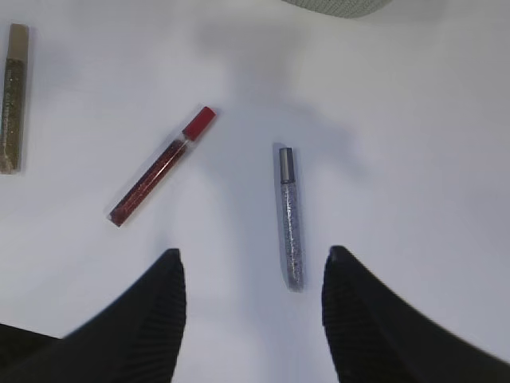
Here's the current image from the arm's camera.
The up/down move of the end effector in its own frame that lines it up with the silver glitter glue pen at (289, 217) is 107 mm down.
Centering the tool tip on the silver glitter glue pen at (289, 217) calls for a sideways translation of 37 mm right.
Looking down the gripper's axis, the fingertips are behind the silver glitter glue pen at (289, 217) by 206 mm.
